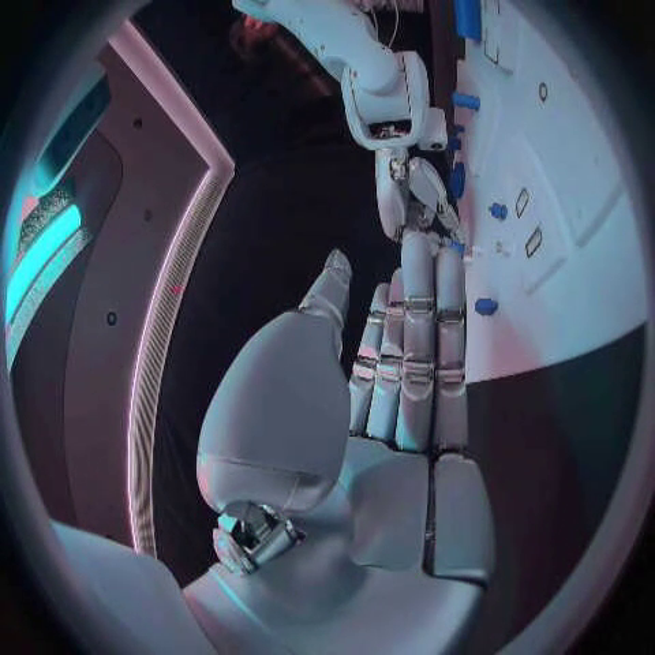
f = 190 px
I wonder if the surface at (239, 186) is further away from the camera than the surface at (344, 217).
yep
The surface at (167, 358) further away than the surface at (313, 182)?
yep
Guess how far the surface at (456, 150) is from the lens. Answer in a sentence.
The picture puts the surface at (456, 150) at a depth of 0.251 m.
Taking 2 m as the threshold, is the surface at (234, 154) beyond it from the camera?
nope
So how far away from us is the surface at (194, 314) in this picture? Answer in a sentence.
The picture puts the surface at (194, 314) at a depth of 1.110 m.
From the surface at (456, 150), how far is the surface at (167, 358)? Answer in a sentence.
From the surface at (456, 150) to the surface at (167, 358) it is 1.977 m.
